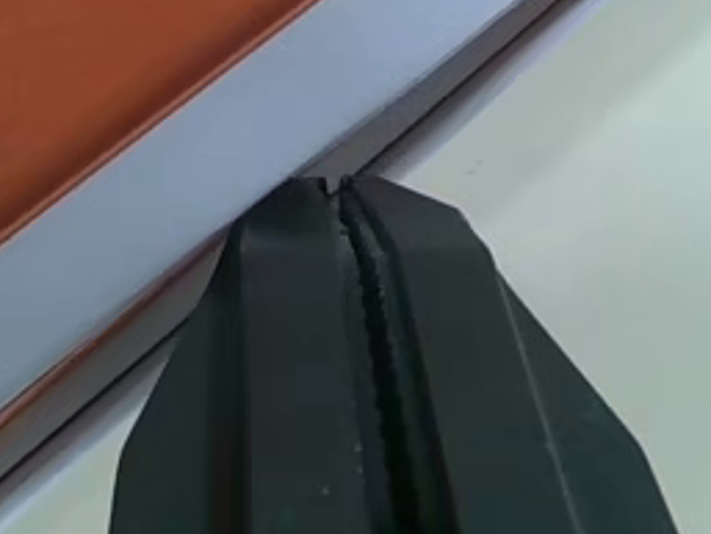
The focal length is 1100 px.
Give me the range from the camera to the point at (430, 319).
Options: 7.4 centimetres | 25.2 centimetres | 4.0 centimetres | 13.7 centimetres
7.4 centimetres
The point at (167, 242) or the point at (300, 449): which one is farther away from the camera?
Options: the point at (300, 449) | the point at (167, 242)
the point at (167, 242)
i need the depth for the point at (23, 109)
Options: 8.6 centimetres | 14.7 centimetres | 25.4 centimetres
8.6 centimetres
